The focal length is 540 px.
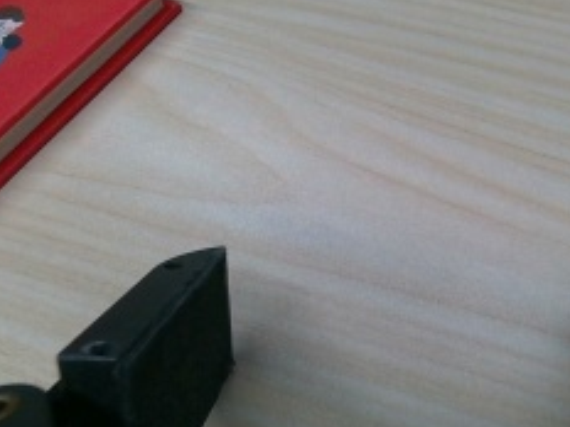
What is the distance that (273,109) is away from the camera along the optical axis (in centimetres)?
13.8

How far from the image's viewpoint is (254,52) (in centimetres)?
15.0

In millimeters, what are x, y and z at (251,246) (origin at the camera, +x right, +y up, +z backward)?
(-7, -7, -117)

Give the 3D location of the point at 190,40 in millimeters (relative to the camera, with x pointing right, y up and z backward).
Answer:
(-25, 48, -156)

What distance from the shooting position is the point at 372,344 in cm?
10.1

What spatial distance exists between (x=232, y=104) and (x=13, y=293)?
65 millimetres

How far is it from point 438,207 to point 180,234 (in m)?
0.057

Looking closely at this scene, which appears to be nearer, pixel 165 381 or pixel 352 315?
pixel 165 381

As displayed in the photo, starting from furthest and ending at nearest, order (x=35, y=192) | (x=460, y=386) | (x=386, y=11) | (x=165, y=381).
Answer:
1. (x=386, y=11)
2. (x=35, y=192)
3. (x=460, y=386)
4. (x=165, y=381)

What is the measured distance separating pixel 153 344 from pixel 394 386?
49 mm

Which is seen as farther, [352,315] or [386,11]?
[386,11]

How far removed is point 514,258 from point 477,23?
0.247ft

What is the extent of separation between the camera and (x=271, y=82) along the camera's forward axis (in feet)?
0.471

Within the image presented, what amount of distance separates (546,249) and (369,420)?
52mm

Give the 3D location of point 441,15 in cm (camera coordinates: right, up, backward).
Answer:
(4.5, 5.7, -15.0)

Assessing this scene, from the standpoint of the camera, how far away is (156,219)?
125 millimetres

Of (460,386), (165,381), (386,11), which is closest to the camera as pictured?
(165,381)

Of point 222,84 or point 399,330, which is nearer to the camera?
point 399,330

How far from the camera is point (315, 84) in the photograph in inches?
5.56

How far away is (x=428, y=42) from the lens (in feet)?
0.473

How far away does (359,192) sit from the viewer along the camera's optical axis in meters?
0.121

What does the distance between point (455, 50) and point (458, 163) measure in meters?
0.039

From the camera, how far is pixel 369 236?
0.375 ft
